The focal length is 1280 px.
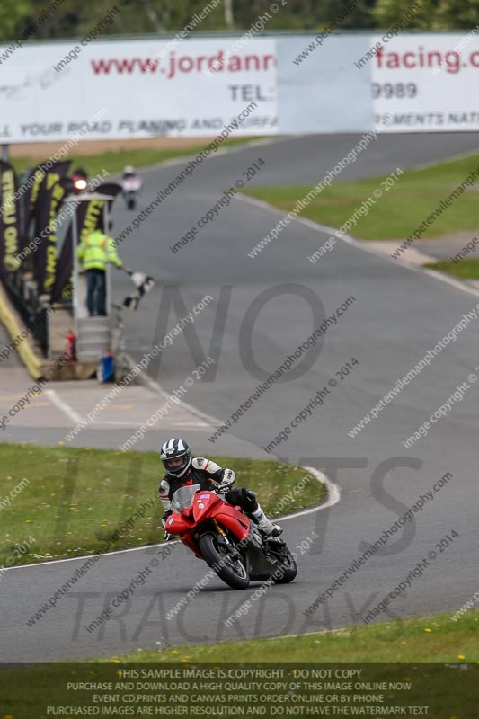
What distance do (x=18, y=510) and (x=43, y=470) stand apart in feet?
5.94

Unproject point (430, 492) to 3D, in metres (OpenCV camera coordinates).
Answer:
(2.26, 1.58, 15.16)

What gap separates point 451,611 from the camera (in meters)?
10.3

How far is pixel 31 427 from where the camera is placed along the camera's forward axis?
20984 millimetres

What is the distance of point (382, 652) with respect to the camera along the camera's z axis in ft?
30.0

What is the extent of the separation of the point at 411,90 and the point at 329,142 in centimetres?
3568

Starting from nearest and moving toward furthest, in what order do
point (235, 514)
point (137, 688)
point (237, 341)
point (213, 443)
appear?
1. point (137, 688)
2. point (235, 514)
3. point (213, 443)
4. point (237, 341)

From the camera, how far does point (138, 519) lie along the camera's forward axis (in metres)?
14.7

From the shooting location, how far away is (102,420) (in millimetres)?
21328

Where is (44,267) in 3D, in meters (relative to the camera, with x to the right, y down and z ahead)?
(-4.21, -1.99, 27.67)

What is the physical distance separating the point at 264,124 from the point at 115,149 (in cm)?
3938

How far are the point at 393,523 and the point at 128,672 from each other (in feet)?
18.5

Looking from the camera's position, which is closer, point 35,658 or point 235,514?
point 35,658

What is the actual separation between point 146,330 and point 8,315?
3840 mm

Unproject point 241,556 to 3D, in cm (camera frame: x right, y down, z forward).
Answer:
(2, 177, 1153)

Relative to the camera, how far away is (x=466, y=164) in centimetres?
5588

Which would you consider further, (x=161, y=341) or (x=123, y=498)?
(x=161, y=341)

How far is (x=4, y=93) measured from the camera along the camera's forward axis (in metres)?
28.8

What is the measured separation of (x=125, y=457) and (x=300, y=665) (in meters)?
9.33

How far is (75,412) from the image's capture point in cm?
2220

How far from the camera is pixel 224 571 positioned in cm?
1110

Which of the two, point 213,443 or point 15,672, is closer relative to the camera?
point 15,672

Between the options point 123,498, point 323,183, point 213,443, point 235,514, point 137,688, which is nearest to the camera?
point 137,688
